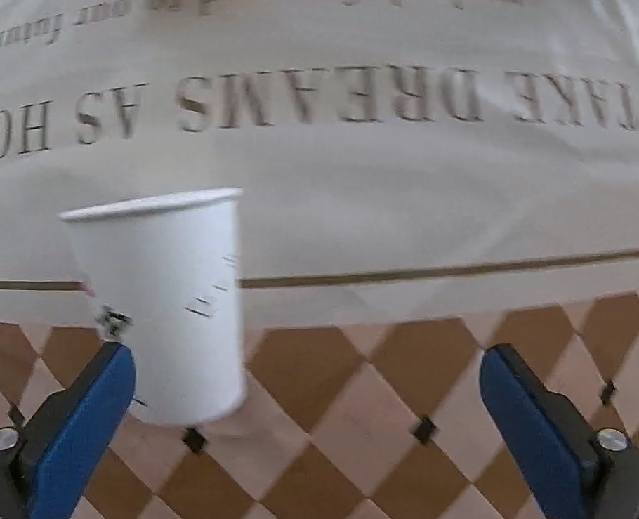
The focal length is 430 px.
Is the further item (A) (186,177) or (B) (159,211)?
(A) (186,177)

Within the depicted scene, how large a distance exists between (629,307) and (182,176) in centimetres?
26.3

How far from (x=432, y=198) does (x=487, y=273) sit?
0.048m

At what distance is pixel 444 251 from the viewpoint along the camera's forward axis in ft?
0.674

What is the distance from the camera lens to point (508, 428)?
9.8 cm

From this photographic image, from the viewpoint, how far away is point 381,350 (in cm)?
20.9

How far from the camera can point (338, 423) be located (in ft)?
0.693

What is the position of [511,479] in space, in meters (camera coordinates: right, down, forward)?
(0.115, 0.133, 0.217)

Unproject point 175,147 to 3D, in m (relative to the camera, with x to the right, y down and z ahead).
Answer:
(-0.071, -0.054, 0.199)

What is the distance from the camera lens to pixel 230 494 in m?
0.214

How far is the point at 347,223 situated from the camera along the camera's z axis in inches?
8.00

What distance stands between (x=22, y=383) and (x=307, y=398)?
0.559ft

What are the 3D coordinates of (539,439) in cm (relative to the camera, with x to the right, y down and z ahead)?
(4.9, 4.1, 8.1)

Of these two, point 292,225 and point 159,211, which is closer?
point 159,211

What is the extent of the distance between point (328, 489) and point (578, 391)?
154 millimetres

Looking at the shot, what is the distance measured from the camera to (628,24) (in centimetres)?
19.7

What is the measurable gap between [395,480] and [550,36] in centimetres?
26.3

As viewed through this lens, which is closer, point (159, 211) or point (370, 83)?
point (159, 211)

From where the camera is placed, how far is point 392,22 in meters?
0.196

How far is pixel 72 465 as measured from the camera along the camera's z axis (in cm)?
7.3

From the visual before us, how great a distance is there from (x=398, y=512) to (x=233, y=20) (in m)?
0.283
